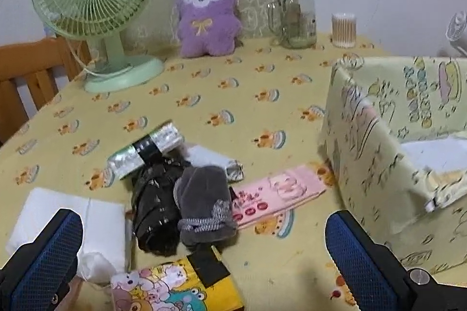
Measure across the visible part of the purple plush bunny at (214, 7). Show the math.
True span ≈ 12.5 cm
Opposite edges: (178, 10), (235, 6)
Span in pixels = √((235 - 178)² + (10 - 6)²) = 57 px
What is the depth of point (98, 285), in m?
0.19
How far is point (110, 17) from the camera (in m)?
0.47
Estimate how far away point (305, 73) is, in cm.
48.0
